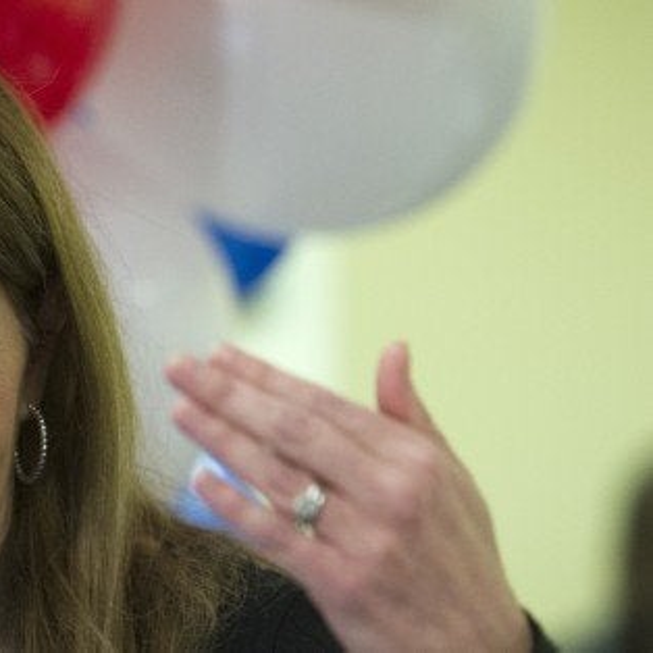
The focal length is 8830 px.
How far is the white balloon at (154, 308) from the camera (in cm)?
373.8
